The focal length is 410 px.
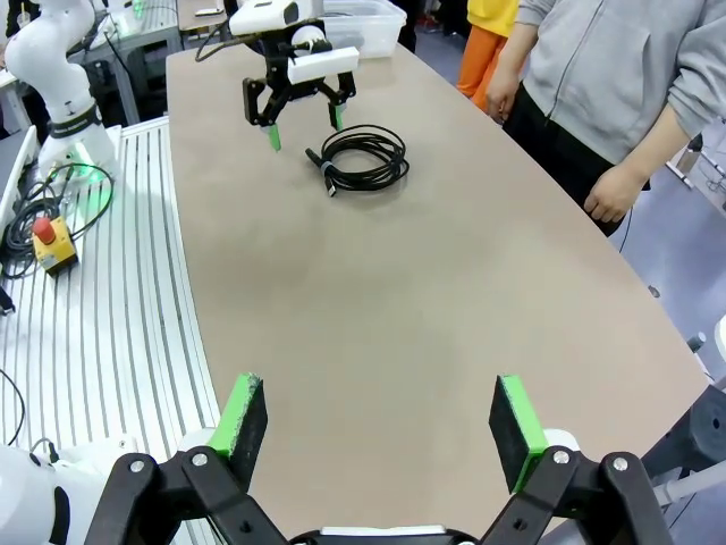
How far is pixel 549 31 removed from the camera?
2.296 feet

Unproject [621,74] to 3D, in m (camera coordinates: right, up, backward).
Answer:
(0.468, 0.382, -0.577)

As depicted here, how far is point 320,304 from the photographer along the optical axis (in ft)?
1.513

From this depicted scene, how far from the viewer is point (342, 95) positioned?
0.511m

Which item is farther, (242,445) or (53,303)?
(53,303)

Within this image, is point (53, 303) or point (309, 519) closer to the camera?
point (309, 519)

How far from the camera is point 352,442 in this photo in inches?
14.61

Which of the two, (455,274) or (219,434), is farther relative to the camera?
(455,274)

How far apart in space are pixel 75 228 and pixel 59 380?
344 mm

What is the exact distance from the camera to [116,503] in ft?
0.231

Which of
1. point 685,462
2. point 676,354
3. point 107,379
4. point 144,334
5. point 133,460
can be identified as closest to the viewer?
point 133,460

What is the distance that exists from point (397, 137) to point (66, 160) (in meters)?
0.723

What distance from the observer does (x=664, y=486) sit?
730 millimetres

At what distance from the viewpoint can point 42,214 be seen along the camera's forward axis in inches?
27.03

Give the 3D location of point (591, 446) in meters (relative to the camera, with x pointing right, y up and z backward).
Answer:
(0.248, -0.179, -0.377)

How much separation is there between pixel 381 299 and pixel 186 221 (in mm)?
287

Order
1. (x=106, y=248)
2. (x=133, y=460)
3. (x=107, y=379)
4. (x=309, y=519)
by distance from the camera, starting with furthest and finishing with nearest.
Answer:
1. (x=106, y=248)
2. (x=107, y=379)
3. (x=309, y=519)
4. (x=133, y=460)

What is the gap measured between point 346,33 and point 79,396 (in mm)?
869

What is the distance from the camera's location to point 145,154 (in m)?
0.840

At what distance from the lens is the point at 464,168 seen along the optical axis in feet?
2.088

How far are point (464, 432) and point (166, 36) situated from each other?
1931mm

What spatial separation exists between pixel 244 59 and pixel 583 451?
1.001 metres

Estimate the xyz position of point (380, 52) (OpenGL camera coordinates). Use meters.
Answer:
(0.036, 0.547, -0.868)
